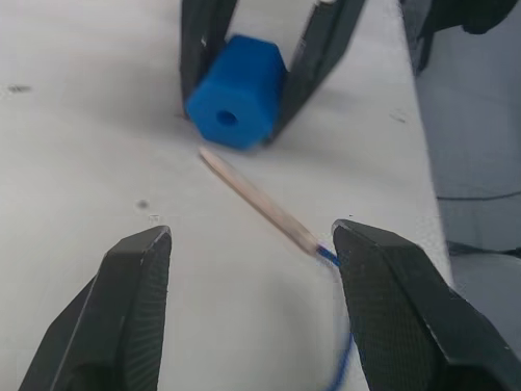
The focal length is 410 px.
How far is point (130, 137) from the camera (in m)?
0.16
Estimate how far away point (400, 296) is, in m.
0.07
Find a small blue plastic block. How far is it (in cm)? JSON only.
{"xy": [233, 105], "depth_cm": 13.7}
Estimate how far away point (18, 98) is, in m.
0.16
